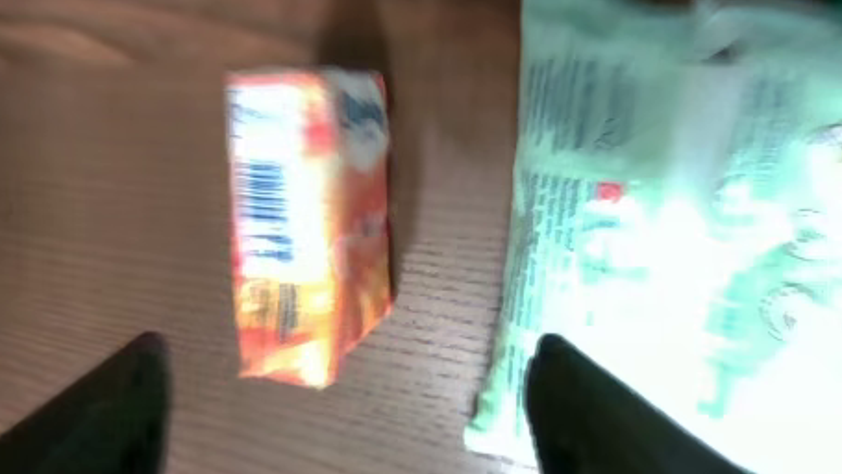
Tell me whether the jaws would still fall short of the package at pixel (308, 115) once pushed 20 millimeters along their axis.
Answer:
yes
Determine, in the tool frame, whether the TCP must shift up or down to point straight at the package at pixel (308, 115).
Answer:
up
